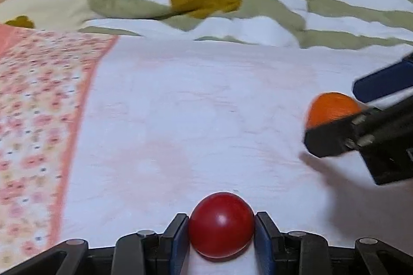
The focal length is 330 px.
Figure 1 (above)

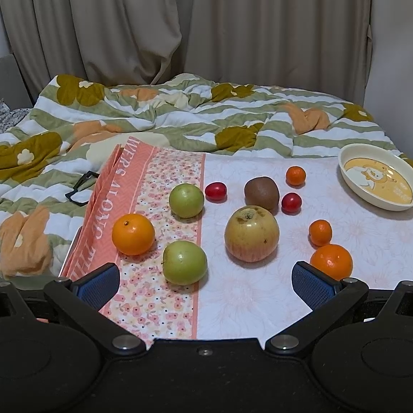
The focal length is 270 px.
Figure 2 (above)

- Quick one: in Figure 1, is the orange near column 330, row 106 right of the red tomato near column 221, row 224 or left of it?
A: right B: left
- A
